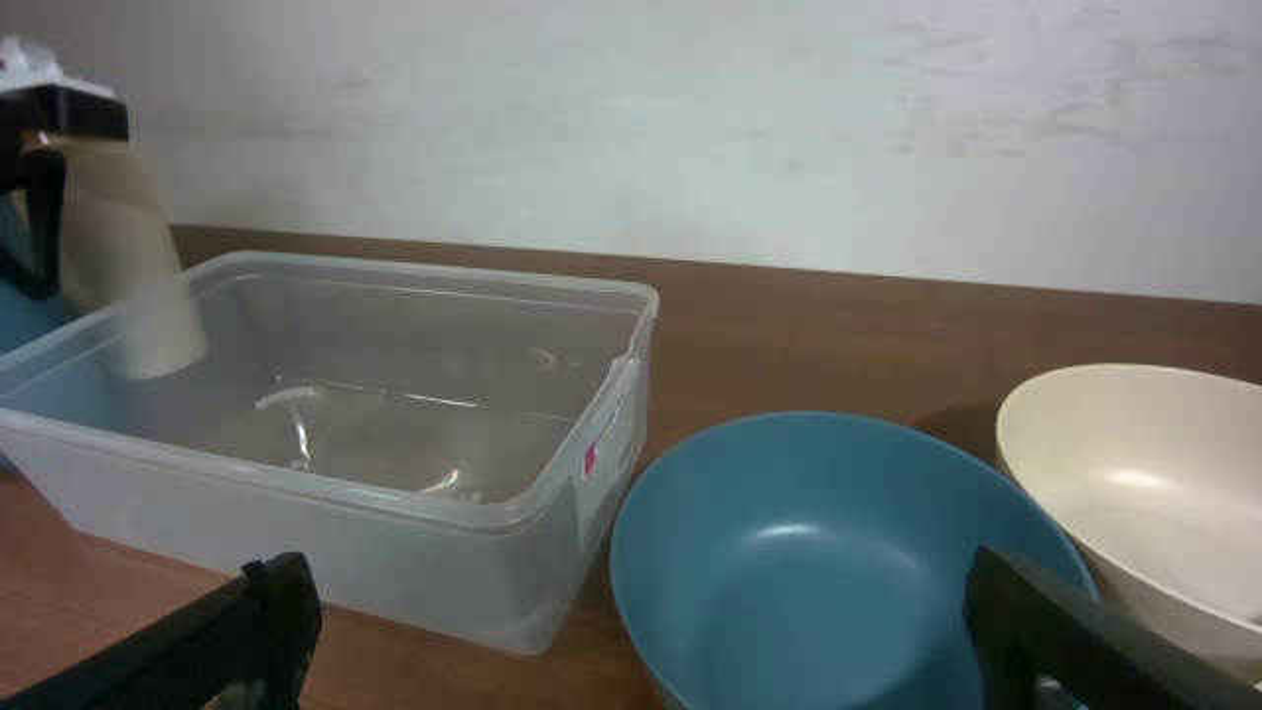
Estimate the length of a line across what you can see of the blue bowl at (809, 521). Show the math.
Actual span ≈ 16.5 cm
Edges: (612, 561), (1081, 561)
Span in the image = 1081 − 612 = 469 px
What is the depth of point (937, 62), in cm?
49.4
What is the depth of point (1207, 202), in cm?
48.7
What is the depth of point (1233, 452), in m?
0.32
